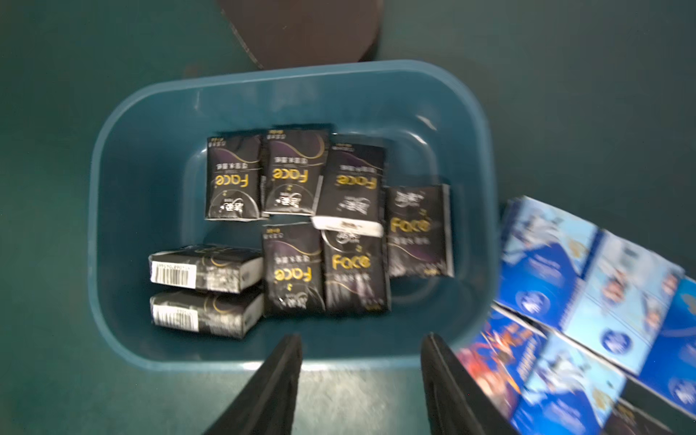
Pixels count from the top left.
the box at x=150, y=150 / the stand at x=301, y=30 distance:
0.153 meters
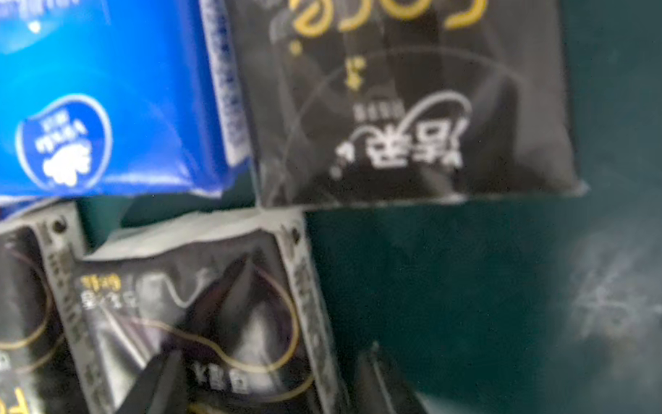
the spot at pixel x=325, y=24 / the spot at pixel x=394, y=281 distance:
0.053 meters
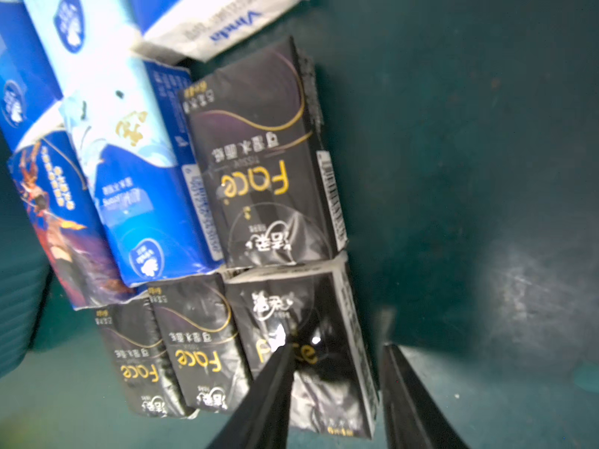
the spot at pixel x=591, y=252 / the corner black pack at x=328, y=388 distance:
0.095 meters
